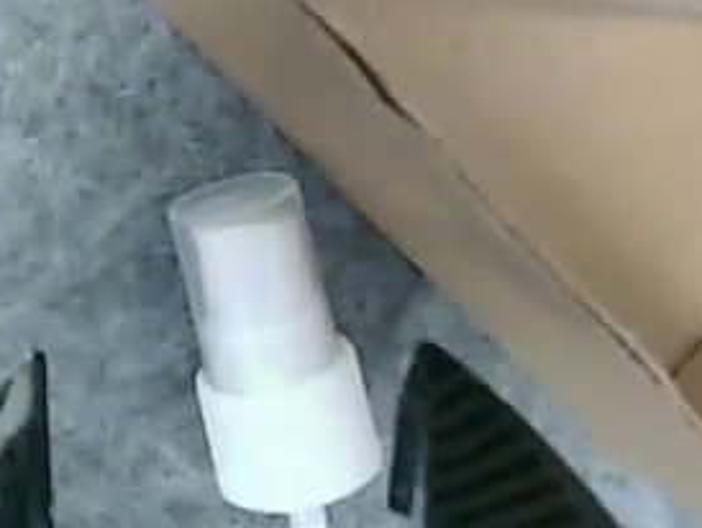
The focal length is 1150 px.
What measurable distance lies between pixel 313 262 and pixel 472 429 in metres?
0.032

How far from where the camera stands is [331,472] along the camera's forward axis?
0.479ft

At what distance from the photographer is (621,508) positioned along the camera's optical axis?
0.180 m

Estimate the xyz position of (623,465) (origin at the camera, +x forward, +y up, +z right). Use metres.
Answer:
(0.173, -0.029, 0.038)

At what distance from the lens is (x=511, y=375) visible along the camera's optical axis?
17.0 centimetres

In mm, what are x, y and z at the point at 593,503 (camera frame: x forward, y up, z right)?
(110, -22, 22)

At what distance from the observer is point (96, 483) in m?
0.150

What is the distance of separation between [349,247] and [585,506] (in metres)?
0.056

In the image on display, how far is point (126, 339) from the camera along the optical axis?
147 millimetres

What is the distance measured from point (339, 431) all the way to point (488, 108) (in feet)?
0.157

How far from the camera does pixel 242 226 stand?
0.137 meters

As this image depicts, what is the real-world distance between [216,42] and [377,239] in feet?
0.120

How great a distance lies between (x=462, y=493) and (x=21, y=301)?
2.43 inches

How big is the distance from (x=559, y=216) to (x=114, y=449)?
0.069 meters

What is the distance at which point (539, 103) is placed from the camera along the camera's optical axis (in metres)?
0.161

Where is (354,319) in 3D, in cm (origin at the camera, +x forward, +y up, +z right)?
(15.8, -0.7, 0.0)

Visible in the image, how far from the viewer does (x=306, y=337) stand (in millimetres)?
142

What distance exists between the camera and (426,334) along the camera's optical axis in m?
0.162
